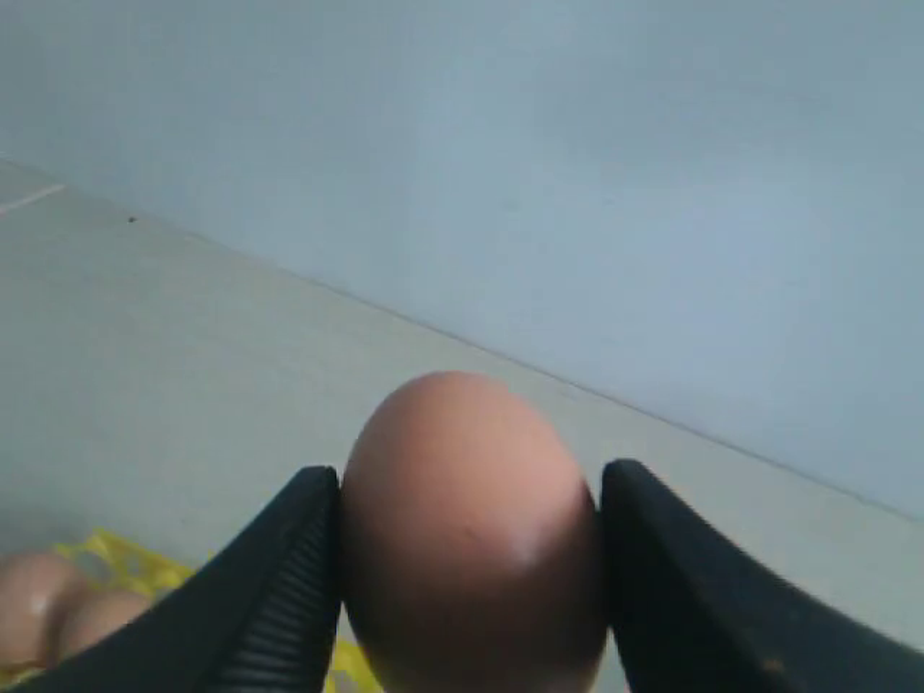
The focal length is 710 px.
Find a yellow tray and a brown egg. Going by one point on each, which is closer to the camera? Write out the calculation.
Yellow tray: pixel (113, 562), depth ≈ 35.5 cm
Brown egg: pixel (472, 562), depth ≈ 9.6 cm
Comparison: 9.6 < 35.5
Closer to the camera: brown egg
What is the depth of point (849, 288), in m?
0.358
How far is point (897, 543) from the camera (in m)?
0.393
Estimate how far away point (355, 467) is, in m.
0.114
